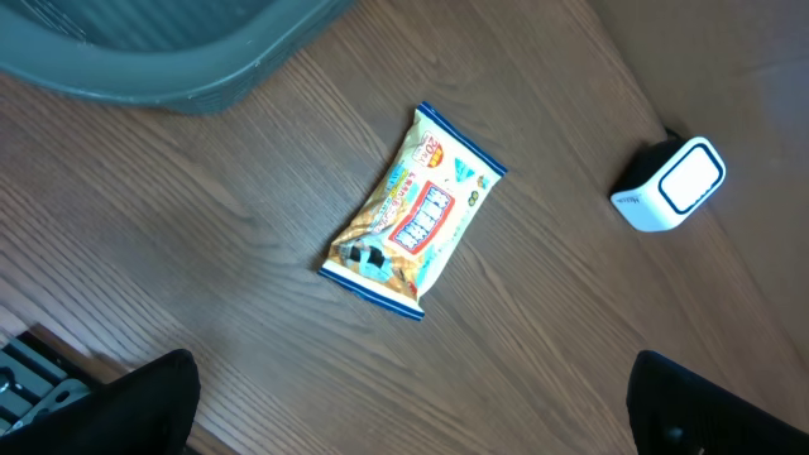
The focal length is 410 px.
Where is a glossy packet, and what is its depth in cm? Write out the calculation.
Position in the image: (392, 250)
Endpoints: (366, 299), (461, 134)
Span in pixels = √((461 - 366)² + (299 - 134)²) = 190 px
Physical span ≈ 21.6 cm
Distance from the camera = focal length × physical span / span in pixels = 410 × 21.6 / 190 = 46.6 cm
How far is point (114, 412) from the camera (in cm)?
6.8
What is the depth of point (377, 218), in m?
0.441
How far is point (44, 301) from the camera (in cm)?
36.2
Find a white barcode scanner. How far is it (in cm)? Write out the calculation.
Position in the image: (673, 176)
Endpoints: (640, 151), (694, 208)
Span in pixels = √((694 - 640)² + (208 - 151)²) = 79 px
Physical span ≈ 10.9 cm
Distance from the camera = focal length × physical span / span in pixels = 410 × 10.9 / 79 = 56.6 cm
